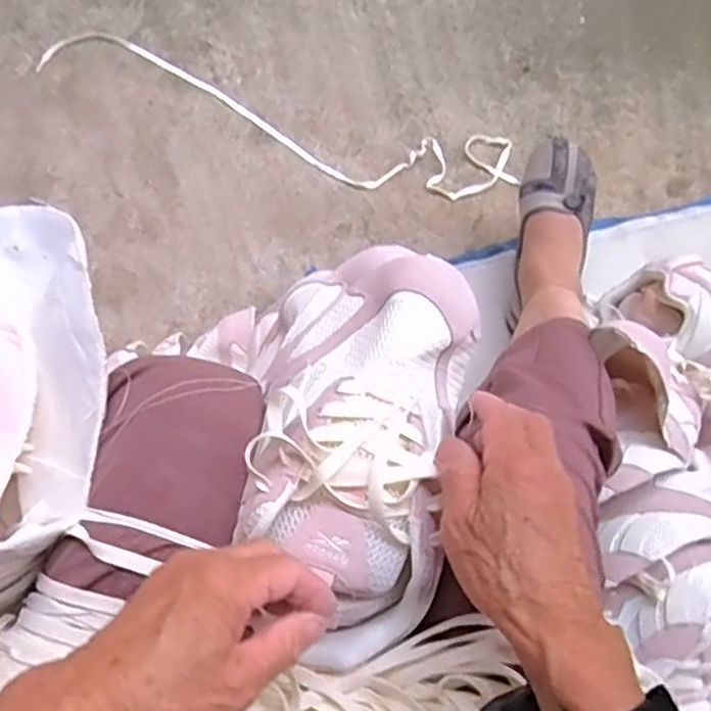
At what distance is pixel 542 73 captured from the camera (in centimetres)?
100.1

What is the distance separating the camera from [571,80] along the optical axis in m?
0.997

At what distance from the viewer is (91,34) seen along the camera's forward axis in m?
1.008

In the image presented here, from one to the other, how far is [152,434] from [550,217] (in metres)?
0.549

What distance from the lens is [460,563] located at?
327 millimetres

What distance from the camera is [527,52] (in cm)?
101.4

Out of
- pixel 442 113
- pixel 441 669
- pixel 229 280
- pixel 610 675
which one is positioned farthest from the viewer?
pixel 442 113

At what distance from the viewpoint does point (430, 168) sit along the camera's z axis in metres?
0.930

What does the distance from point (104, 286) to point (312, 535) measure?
59.6cm

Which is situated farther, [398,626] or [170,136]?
[170,136]

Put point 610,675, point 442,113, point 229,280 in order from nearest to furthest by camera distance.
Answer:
point 610,675, point 229,280, point 442,113

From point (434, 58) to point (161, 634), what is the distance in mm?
924

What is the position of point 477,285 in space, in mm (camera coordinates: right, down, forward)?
(150, -86, 854)

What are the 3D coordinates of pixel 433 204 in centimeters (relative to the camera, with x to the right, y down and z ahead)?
(10.3, -19.9, 91.4)

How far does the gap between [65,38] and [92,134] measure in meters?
0.176

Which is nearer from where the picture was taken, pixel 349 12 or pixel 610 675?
pixel 610 675

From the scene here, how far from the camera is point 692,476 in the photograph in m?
0.641

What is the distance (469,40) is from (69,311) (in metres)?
0.810

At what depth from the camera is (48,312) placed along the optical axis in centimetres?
43.2

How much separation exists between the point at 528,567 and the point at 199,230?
69.2cm

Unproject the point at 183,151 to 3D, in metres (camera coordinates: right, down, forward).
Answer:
(-0.233, -0.276, 0.938)

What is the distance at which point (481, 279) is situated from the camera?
0.856 m
